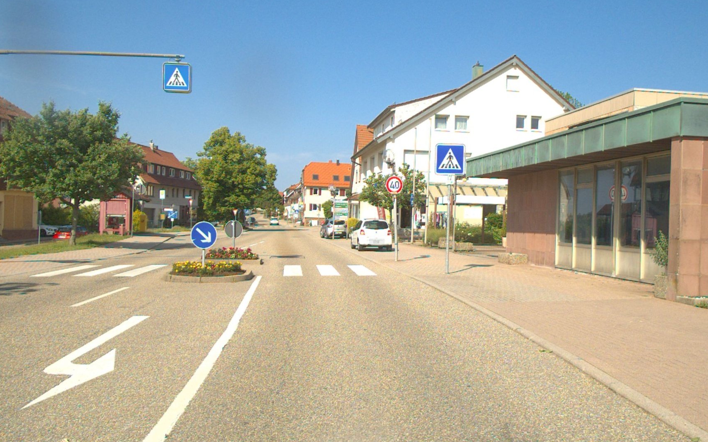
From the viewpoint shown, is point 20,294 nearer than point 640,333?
No

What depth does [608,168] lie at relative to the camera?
58.5 ft

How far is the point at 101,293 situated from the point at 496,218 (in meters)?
34.5

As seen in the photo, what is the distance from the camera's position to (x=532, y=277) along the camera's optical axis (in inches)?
657

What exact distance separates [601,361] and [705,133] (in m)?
6.74

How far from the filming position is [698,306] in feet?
36.8

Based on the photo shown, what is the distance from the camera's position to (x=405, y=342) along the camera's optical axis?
27.1 feet

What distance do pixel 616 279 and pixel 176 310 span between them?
10.7m

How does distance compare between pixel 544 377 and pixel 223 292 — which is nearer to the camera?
pixel 544 377

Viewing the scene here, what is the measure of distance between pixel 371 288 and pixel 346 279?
229 cm

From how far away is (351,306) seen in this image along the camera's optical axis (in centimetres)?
1152

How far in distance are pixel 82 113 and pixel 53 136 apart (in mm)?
2035

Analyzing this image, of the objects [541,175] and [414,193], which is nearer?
[541,175]

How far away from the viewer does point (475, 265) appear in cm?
2089

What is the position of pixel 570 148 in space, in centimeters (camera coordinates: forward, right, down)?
(1619, 530, -170)

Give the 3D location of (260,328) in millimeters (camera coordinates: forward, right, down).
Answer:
(9307, -1295, 1425)

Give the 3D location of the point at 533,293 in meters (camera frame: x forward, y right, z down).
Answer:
(13.12, 3.56, 1.38)

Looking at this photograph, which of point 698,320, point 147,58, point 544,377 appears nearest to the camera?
point 544,377

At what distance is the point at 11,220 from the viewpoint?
56.9m

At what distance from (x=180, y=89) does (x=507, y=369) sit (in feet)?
53.1

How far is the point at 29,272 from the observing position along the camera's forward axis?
18.7 m

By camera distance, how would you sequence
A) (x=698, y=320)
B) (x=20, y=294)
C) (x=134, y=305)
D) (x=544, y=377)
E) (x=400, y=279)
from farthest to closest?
(x=400, y=279) → (x=20, y=294) → (x=134, y=305) → (x=698, y=320) → (x=544, y=377)

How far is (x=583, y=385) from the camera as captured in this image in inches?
239
